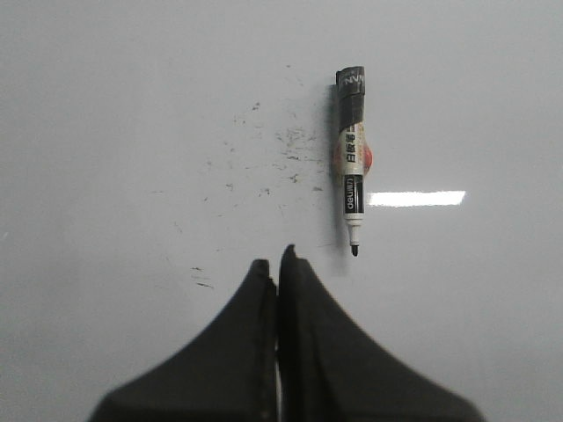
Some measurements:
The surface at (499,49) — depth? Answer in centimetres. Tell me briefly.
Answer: I'd say 34.5 cm.
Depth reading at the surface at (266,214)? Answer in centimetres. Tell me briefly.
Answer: It's roughly 33.5 cm from the lens.
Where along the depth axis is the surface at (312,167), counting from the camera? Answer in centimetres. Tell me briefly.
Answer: About 33.8 cm from the camera.
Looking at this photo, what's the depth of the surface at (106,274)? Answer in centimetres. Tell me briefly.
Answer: I'd estimate 33.1 cm.
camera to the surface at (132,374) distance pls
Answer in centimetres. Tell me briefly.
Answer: Maybe 33.2 cm.
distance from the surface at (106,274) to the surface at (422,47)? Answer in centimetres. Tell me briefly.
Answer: Roughly 30.4 cm.
